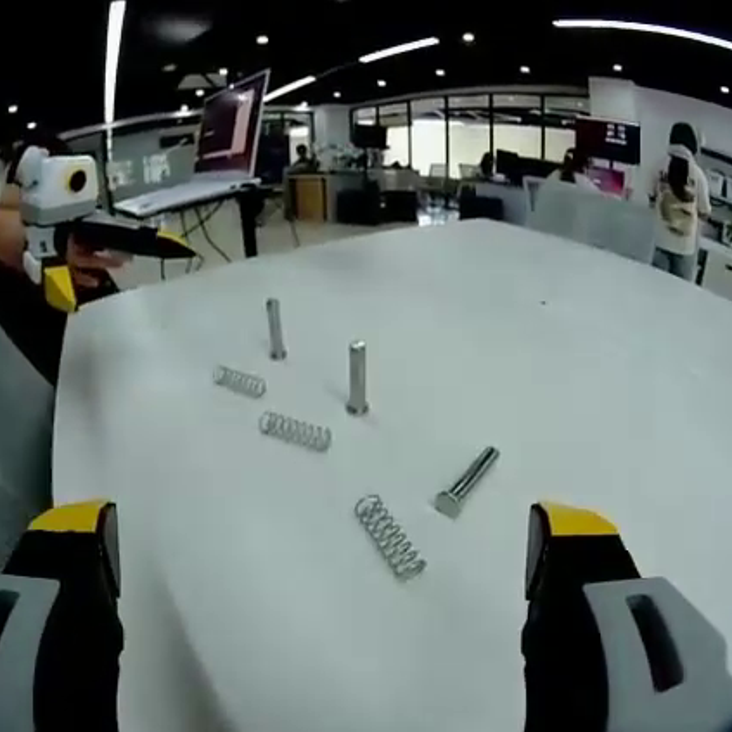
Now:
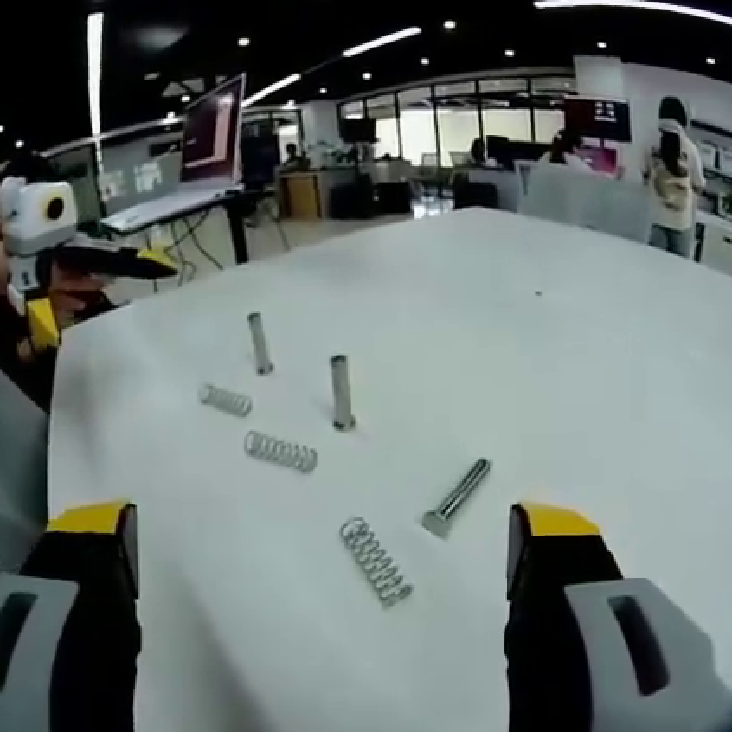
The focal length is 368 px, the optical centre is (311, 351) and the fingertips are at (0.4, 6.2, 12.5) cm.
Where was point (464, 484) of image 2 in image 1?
[474, 469]
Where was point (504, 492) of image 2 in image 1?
[511, 479]
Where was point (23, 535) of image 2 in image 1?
[20, 509]
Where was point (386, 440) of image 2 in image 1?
[397, 426]
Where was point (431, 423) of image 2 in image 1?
[441, 413]
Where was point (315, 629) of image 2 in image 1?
[330, 602]
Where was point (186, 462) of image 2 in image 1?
[197, 439]
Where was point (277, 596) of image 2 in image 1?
[291, 569]
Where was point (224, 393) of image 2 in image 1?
[238, 375]
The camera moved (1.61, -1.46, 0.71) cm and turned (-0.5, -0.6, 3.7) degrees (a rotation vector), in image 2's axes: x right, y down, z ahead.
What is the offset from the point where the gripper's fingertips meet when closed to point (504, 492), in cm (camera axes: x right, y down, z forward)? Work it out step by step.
Same point in image 1: (511, 479)
Lens distortion: too large to triangulate
Depth ≈ 19.0 cm
Right of the camera ≈ 11.7 cm
Down from the camera ≈ 8.6 cm
From the fingertips = (right, down, depth) - fingertips = (11.7, 8.6, 19.0) - (0.4, 6.2, 12.5) = (11.3, 2.4, 6.5) cm
Between the fingers? no
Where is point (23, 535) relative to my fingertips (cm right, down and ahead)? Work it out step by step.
Same point in image 1: (20, 509)
Lens distortion: too large to triangulate
Depth ≈ 18.8 cm
Right of the camera ≈ -22.0 cm
Down from the camera ≈ 14.0 cm
From the fingertips = (right, down, depth) - fingertips = (-22.0, 14.0, 18.8) - (0.4, 6.2, 12.5) = (-22.4, 7.8, 6.3) cm
Between the fingers? no
